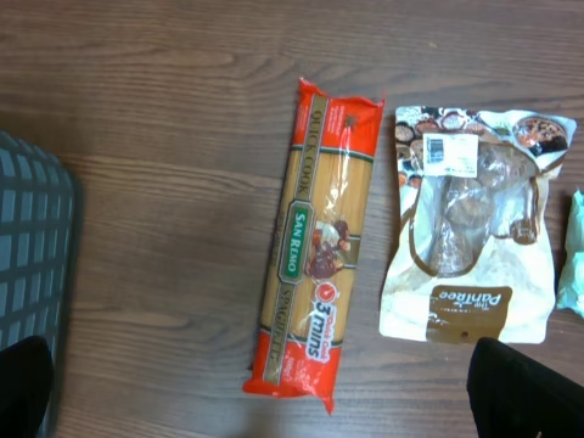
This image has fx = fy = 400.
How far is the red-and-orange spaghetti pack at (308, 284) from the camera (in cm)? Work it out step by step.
True span ~ 28.9 cm
Opposite edges: (288, 397), (343, 97)
Span in pixels = sqrt((343 - 288)**2 + (397 - 97)**2) = 305 px
Distance from the camera = focal length * true span / span in pixels = 400 * 28.9 / 305 = 37.9 cm
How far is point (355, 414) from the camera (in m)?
0.407
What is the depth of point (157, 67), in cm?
42.1
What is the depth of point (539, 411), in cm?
7.1
